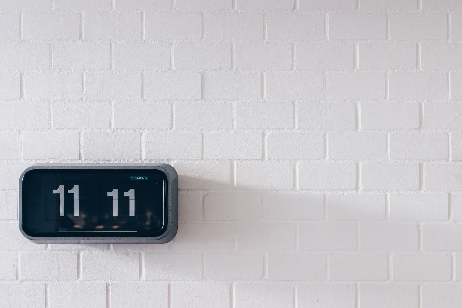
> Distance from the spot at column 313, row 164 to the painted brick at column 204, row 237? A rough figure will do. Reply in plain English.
Around 2 ft, point to point.
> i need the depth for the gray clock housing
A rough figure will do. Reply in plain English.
I'd estimate 6 ft.
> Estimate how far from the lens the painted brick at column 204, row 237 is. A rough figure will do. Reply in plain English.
Depth: 7 ft.
